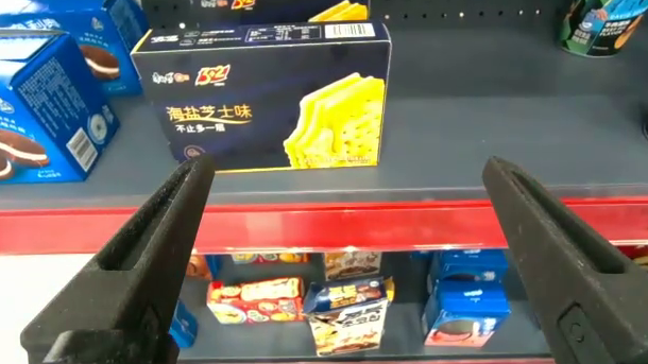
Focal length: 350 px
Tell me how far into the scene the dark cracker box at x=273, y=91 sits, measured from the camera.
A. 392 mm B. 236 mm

B. 236 mm

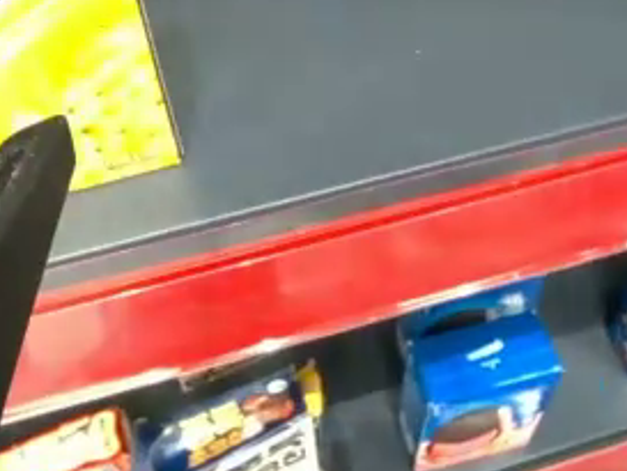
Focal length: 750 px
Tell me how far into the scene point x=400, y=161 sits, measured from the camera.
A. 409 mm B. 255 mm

B. 255 mm

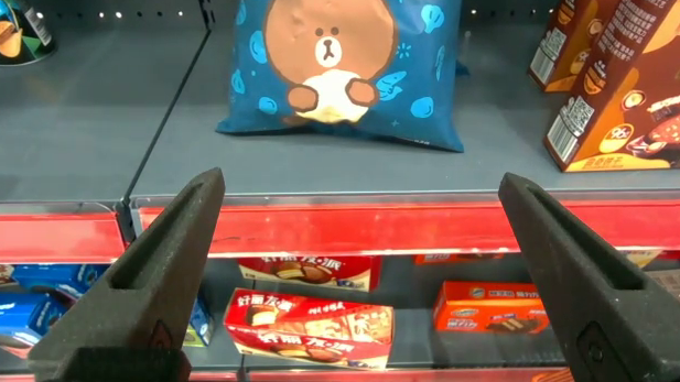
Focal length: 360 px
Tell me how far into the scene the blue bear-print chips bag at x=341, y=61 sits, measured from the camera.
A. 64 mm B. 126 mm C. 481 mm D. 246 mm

D. 246 mm

